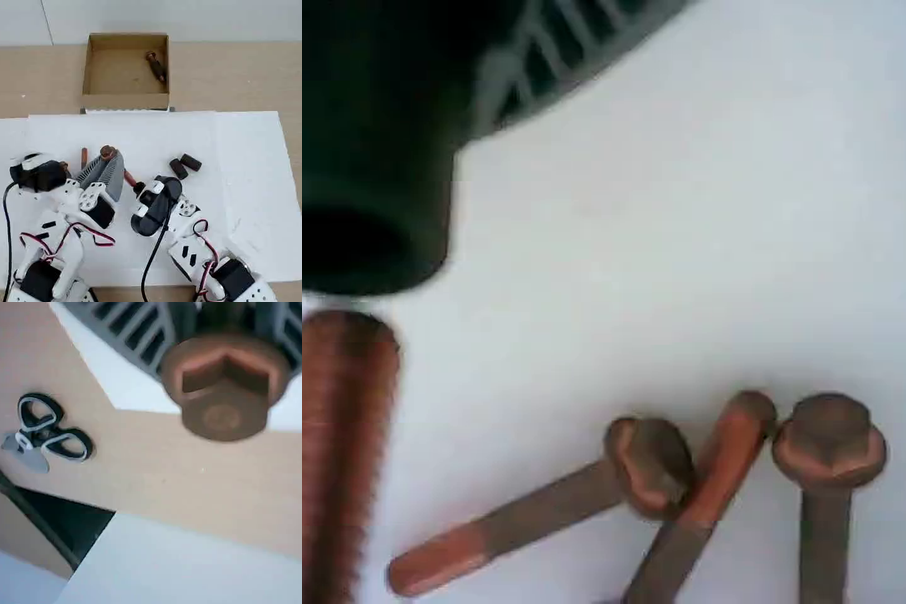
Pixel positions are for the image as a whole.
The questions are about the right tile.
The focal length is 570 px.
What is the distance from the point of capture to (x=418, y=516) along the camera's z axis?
199mm

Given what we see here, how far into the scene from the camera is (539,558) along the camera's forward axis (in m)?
0.199

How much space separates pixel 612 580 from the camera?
20.4 centimetres

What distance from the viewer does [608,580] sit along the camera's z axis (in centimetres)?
20.4

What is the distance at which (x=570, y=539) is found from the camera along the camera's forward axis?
20.2cm

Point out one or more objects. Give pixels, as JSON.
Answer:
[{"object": "black sleeve", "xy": [338, 165]}]
